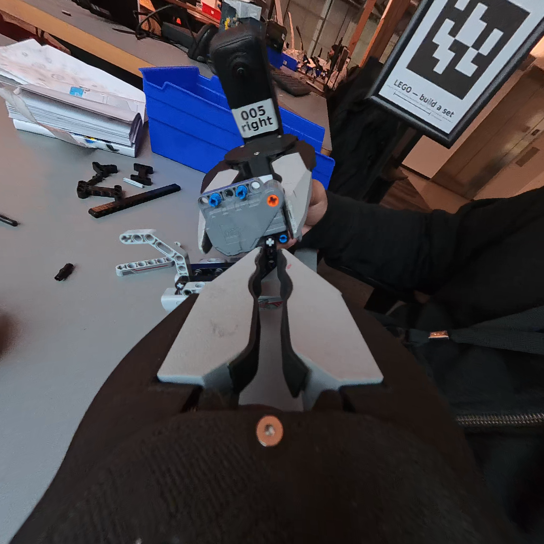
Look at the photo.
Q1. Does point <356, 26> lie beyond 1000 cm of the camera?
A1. nope

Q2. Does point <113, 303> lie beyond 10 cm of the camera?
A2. yep

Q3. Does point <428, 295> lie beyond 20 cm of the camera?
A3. yep

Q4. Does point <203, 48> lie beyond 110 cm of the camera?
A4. nope

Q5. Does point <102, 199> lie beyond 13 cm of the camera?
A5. yep

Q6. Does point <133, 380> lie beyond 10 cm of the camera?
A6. nope

